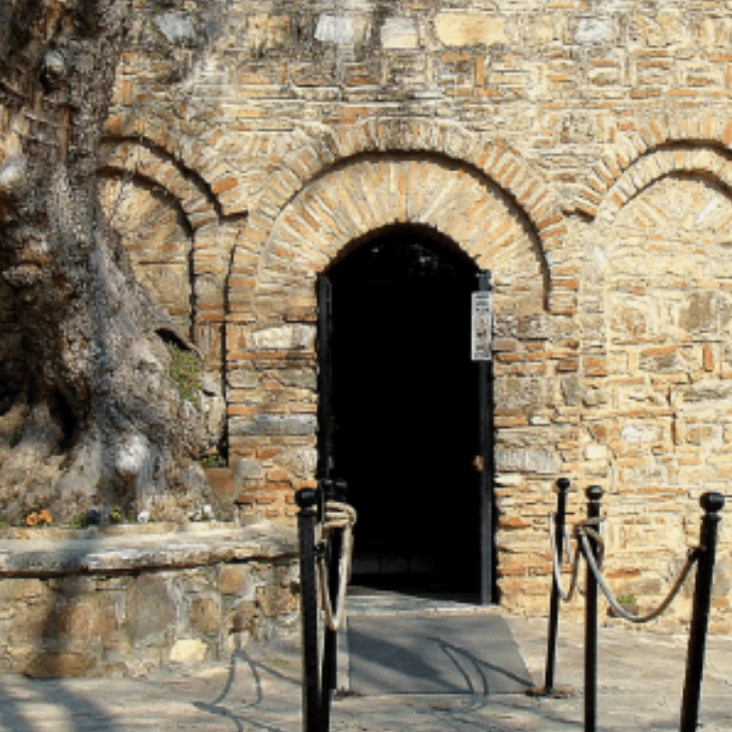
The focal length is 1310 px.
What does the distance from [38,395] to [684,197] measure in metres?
4.07

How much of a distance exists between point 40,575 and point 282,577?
1.32m

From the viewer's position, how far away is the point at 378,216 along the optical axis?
7.97 metres

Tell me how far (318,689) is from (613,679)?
2812 mm

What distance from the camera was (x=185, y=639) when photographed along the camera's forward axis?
6.48 meters

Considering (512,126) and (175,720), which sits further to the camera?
(512,126)

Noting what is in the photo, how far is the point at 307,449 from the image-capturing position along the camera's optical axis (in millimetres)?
7890

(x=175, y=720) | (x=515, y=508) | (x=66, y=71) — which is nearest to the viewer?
(x=175, y=720)

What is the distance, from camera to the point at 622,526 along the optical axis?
7957mm

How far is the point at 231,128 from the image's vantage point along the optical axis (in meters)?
8.00

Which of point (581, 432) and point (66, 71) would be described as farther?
point (581, 432)

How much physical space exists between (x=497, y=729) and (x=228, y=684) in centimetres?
142

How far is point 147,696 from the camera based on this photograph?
19.4 feet

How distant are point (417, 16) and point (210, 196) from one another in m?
1.68

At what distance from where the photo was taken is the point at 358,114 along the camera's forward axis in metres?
7.98

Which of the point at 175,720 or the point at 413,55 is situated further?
the point at 413,55

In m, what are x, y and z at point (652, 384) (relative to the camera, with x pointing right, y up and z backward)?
(1.77, -0.11, -8.05)

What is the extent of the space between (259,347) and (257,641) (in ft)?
6.28

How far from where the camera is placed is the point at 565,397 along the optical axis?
7.91 metres

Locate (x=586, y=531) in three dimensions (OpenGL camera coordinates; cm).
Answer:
(87, -65, -514)

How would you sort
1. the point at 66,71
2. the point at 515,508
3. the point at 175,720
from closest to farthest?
the point at 175,720 < the point at 66,71 < the point at 515,508

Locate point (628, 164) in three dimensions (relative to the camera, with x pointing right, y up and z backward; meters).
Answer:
(1.60, 1.23, -7.99)

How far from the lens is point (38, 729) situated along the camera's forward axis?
5294mm
